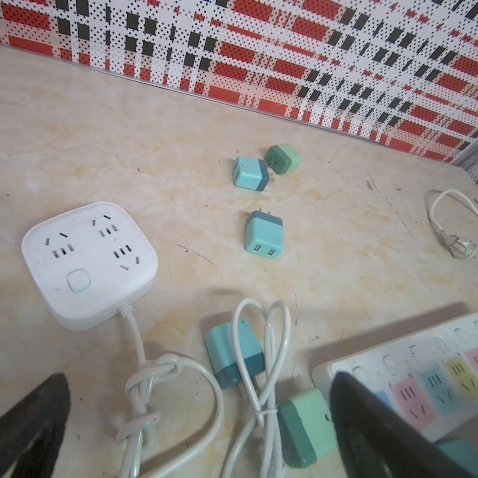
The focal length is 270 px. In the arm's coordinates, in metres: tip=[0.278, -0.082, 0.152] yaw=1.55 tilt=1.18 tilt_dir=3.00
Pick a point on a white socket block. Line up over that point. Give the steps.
White socket block: pixel (91, 259)
Where the gripper would land: (152, 432)
Offset right in the image ≈ -0.064 m
Offset up in the image ≈ 0.115 m
Image right, in the arm's axes = (cos(yaw), sin(yaw)) = (cos(1.55), sin(1.55)) = (0.021, 1.000)
Image up, in the arm's axes = (-sin(yaw), cos(yaw)) = (-1.000, 0.021)
Move = offset right × image right + offset up × image up = -0.064 × (0.021, 1.000) + 0.115 × (-1.000, 0.021) = (-0.116, -0.062) m
New position = tip + move = (0.278, -0.082) + (-0.116, -0.062) = (0.162, -0.144) m
Length of the move = √((-0.116)² + (-0.062)²) = 0.132 m
Lined up to begin with (within 0.02 m)? 0.132 ≥ 0.02, so no
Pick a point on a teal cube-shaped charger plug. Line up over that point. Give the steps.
Teal cube-shaped charger plug: pixel (263, 238)
Where the gripper would land: (152, 432)
Offset right in the image ≈ 0.112 m
Offset up in the image ≈ 0.177 m
Image right, in the arm's axes = (cos(yaw), sin(yaw)) = (cos(1.55), sin(1.55)) = (0.021, 1.000)
Image up, in the arm's axes = (-sin(yaw), cos(yaw)) = (-1.000, 0.021)
Move = offset right × image right + offset up × image up = 0.112 × (0.021, 1.000) + 0.177 × (-1.000, 0.021) = (-0.175, 0.116) m
New position = tip + move = (0.278, -0.082) + (-0.175, 0.116) = (0.103, 0.034) m
Length of the move = √((-0.175)² + 0.116²) = 0.210 m
Lined up to begin with (within 0.02 m)? 0.210 ≥ 0.02, so no
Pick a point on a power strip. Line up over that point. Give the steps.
Power strip: pixel (447, 371)
Where the gripper would land: (152, 432)
Offset right in the image ≈ 0.294 m
Offset up in the image ≈ 0.051 m
Image right, in the arm's axes = (cos(yaw), sin(yaw)) = (cos(1.55), sin(1.55)) = (0.021, 1.000)
Image up, in the arm's axes = (-sin(yaw), cos(yaw)) = (-1.000, 0.021)
Move = offset right × image right + offset up × image up = 0.294 × (0.021, 1.000) + 0.051 × (-1.000, 0.021) = (-0.045, 0.295) m
New position = tip + move = (0.278, -0.082) + (-0.045, 0.295) = (0.233, 0.213) m
Length of the move = √((-0.045)² + 0.295²) = 0.298 m
Lined up to begin with (within 0.02 m)? 0.298 ≥ 0.02, so no
